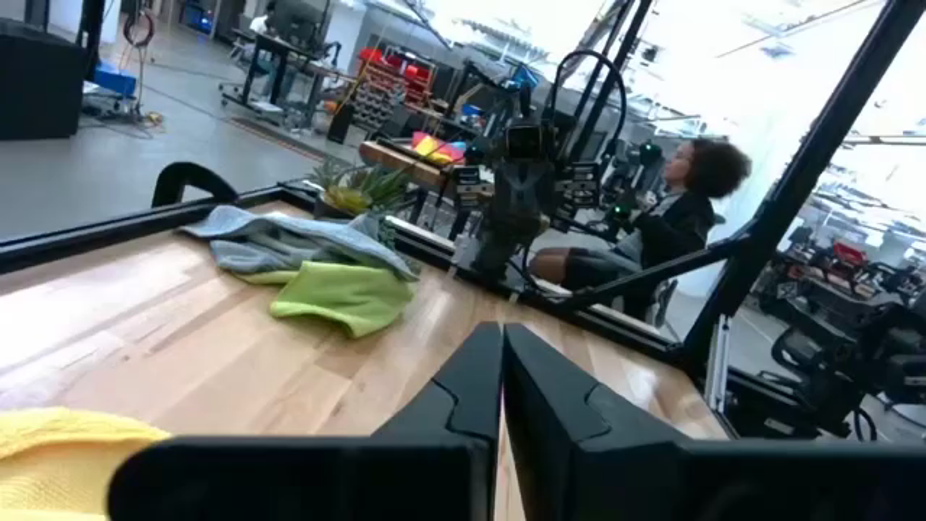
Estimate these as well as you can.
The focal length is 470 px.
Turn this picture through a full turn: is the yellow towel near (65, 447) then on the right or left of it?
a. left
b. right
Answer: a
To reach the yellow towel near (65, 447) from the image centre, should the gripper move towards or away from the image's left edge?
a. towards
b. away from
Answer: a
